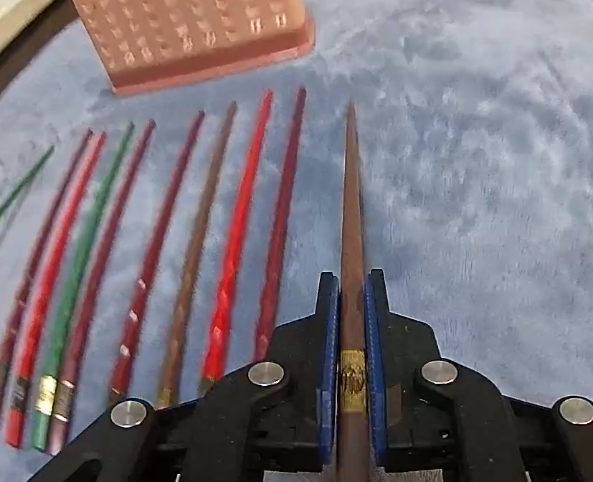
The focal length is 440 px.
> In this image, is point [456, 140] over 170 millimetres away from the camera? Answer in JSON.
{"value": true}
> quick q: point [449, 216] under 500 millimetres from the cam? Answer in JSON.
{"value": true}
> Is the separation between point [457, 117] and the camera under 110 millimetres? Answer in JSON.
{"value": false}
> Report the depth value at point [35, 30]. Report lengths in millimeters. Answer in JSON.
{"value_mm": 578}
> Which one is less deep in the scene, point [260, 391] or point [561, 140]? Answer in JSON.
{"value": "point [260, 391]"}
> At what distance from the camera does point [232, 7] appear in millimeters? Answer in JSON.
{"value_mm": 292}
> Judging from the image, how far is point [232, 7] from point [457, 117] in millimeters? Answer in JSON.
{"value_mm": 181}
